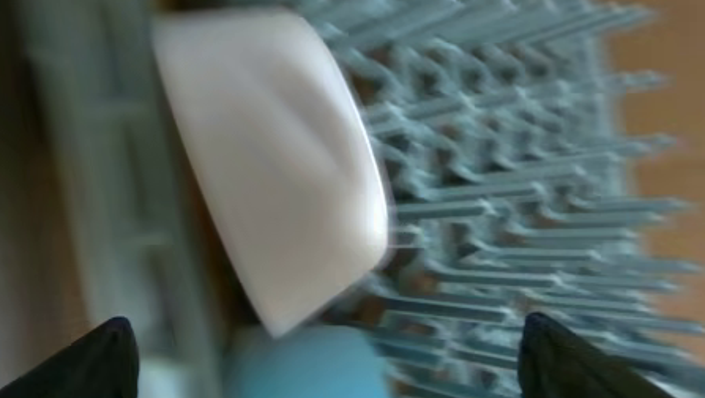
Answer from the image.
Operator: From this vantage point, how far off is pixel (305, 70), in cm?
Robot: 15.5 cm
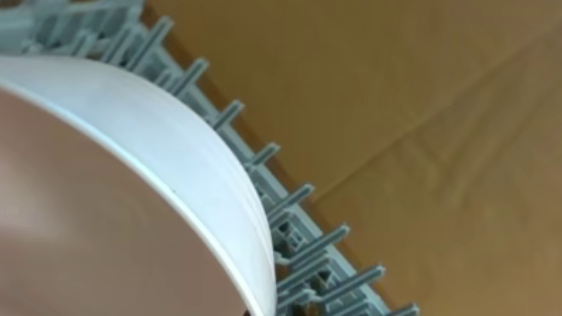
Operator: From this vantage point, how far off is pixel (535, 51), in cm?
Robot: 46.4 cm
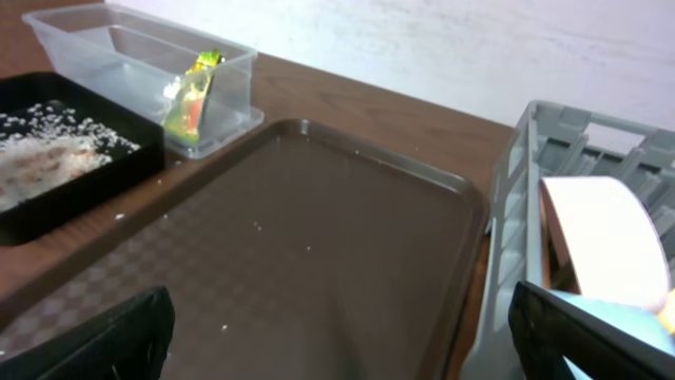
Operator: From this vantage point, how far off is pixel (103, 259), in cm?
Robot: 29.6 cm
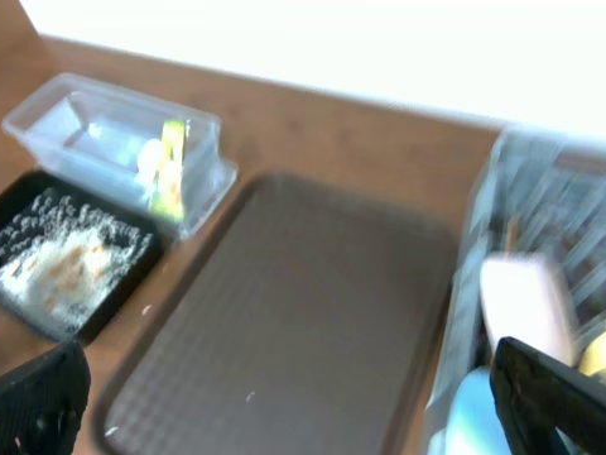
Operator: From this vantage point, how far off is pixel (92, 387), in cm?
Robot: 44.0 cm
